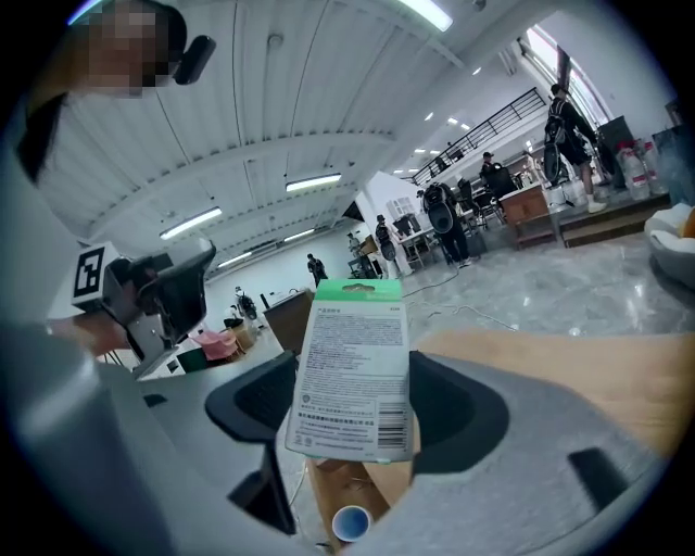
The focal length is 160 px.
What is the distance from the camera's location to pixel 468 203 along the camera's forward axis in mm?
2617

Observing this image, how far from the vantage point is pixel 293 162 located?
8.199ft

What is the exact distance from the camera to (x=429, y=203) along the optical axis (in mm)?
2247

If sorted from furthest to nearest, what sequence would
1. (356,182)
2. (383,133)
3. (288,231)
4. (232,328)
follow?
(288,231), (356,182), (232,328), (383,133)

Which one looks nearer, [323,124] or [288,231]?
[323,124]

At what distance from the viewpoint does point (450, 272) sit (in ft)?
8.044

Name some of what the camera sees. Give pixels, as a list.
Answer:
- green-topped card pack (353, 370)

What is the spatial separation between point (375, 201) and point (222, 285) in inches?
222.77

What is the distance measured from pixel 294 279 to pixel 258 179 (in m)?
3.800

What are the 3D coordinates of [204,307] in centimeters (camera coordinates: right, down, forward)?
(-19.5, 4.6, 17.3)

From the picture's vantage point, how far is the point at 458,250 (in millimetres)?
2327

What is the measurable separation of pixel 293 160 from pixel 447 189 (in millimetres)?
2598

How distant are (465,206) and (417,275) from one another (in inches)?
65.16

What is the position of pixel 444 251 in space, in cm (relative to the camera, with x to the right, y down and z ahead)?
(176.9, -42.0, 282.7)

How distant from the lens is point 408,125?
2350 millimetres

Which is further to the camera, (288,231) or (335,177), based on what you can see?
(288,231)

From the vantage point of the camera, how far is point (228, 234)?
3595 millimetres

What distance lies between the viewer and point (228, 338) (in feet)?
8.925
